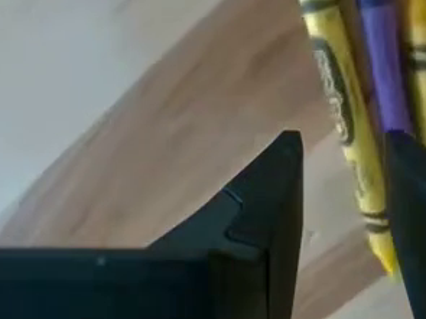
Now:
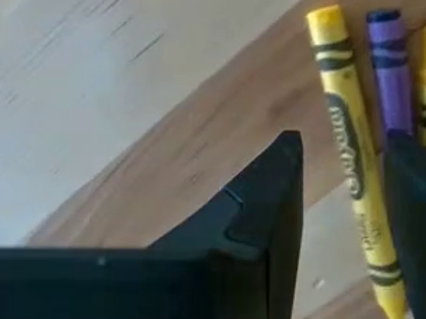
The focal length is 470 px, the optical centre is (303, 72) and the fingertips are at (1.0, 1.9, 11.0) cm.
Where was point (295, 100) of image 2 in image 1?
[280, 46]
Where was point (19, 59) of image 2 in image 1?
out of view
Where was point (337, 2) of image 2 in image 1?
out of view
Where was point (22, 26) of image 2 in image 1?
out of view
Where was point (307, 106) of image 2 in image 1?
[292, 52]
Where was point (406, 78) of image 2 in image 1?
[392, 17]
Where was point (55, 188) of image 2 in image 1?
[39, 153]
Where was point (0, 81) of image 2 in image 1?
out of view
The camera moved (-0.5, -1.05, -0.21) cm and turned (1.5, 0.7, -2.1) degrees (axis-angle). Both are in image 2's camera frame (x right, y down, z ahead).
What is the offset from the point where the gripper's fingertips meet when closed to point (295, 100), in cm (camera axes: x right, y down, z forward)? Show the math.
Same point in image 1: (280, 46)
Lens distortion: small
Without the rotation = (280, 46) rotated by (-1.5, -0.7, 2.1) degrees = (275, 57)
Disparity in y = 57 - 100 = -43 px
Pixels from centre = 57 - 72 = -15 px
Depth = (focal length * move down - pixels from centre * move ahead) / disparity = (470 * (-1.05) - (-15) * (-0.21)) / (-43) = (-493.5 - 3.15) / (-43) = -496.65 / (-43) = 11.5 cm
Right of the camera = (x - centre x) * depth / focal length = (295 - 303) * 11.5 / 470 = -0.2 cm
Down from the camera = (y - centre y) * depth / focal length = (100 - 72) * 11.5 / 470 = 0.7 cm
Offset = (right, down, depth) - fingertips = (-0.2, 0.7, 11.5) - (1.0, 1.9, 11.0) = (-1.2, -1.2, 0.5) cm
Between the fingers? maybe
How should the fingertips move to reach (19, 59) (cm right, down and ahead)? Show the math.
Same point in image 1: out of view, so can't triangulate
Depth: about 11.8 cm
Right of the camera = (x - centre x) * depth / focal length = (19 - 303) * 11.8 / 470 = -7.1 cm
Down from the camera = (y - centre y) * depth / focal length = (59 - 72) * 11.8 / 470 = -0.3 cm
Offset = (right, down, depth) - fingertips = (-7.1, -0.3, 11.8) - (1.0, 1.9, 11.0) = (-8.1, -2.2, 0.8) cm
Between the fingers? no
